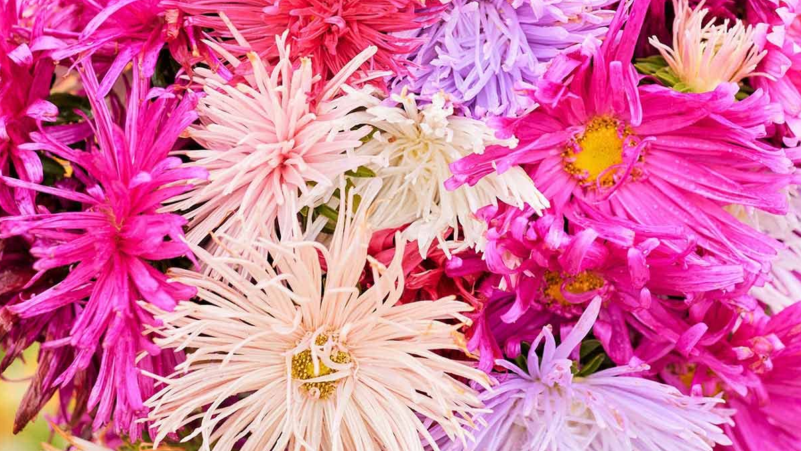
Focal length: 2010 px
| the bouquet of flowers at (427,103) to the pale pink aster flower at (317,379) straight line (inches) | 3 |
| real length of the pink aster flower at (111,241) (inches) | 4 |
